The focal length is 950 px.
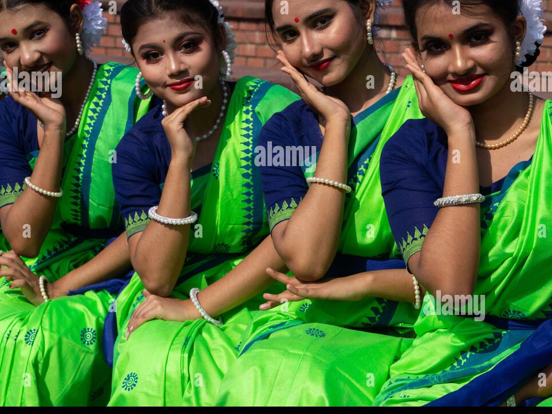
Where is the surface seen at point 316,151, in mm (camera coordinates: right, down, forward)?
(121, -167, 2834)

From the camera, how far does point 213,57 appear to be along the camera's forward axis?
10.1 feet

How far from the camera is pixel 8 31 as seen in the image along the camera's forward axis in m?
3.39

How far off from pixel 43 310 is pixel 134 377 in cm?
54

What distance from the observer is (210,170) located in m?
3.14

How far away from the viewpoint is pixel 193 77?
3.02 meters

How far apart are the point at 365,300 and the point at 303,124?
0.57 meters

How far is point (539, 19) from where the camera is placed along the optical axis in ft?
8.22

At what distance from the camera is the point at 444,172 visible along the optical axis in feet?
8.27

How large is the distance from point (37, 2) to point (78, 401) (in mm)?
1414

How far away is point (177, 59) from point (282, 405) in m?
1.17

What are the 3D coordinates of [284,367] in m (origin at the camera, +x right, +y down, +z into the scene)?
(0.02, 0.43, 2.53)

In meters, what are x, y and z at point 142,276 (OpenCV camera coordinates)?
(-0.43, 0.22, 3.05)

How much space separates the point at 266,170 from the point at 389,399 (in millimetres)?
838

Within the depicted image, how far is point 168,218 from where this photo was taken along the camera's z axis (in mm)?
2960

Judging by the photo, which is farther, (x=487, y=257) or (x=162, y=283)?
(x=162, y=283)

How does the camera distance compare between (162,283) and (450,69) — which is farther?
(162,283)

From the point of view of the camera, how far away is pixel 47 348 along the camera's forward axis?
3.12 metres

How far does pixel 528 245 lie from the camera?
2353 millimetres

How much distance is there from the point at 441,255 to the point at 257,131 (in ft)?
3.25

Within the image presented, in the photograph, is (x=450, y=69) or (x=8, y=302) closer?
(x=450, y=69)
